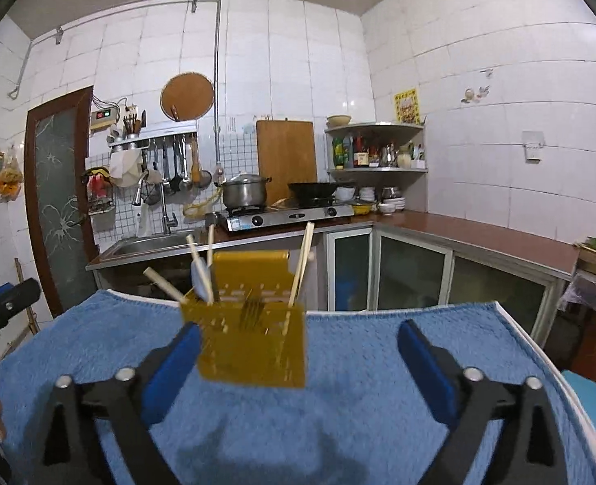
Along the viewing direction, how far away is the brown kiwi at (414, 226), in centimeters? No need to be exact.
not in the image
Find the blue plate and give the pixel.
no blue plate visible
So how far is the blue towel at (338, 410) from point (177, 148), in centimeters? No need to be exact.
157 cm
